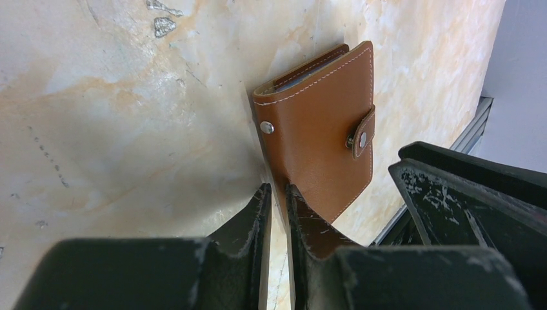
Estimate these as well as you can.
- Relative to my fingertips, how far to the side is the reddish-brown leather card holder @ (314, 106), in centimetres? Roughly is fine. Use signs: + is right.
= 2
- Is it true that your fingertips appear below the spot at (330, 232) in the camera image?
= no
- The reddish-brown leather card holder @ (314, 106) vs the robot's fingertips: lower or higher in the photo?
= higher
